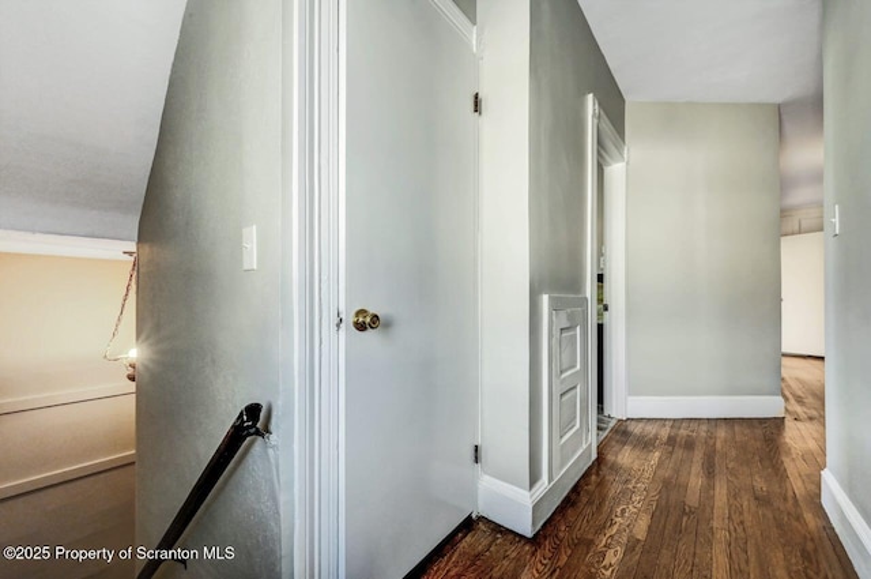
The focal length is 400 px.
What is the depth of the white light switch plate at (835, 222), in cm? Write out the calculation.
Edges: (834, 204), (835, 237)
True size ≈ 13.4 cm
Apparent size = √((835 − 834)² + (237 − 204)²) = 33 px
Depth = focal length × true size / apparent size = 400 × 13.4 / 33 = 162.4 cm
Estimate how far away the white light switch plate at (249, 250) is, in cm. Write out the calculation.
Edges: (248, 225), (250, 271)
True size ≈ 13.0 cm
Apparent size = √((250 − 248)² + (271 − 225)²) = 46 px
Depth = focal length × true size / apparent size = 400 × 13.0 / 46 = 113.0 cm
